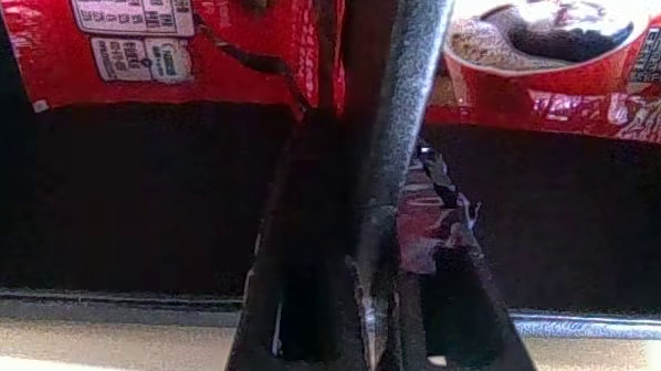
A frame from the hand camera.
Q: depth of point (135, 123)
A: roughly 213 mm
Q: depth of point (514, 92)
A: roughly 221 mm
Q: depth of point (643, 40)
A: roughly 211 mm
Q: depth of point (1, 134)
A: roughly 210 mm
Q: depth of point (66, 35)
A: roughly 203 mm
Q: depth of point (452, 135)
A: roughly 222 mm
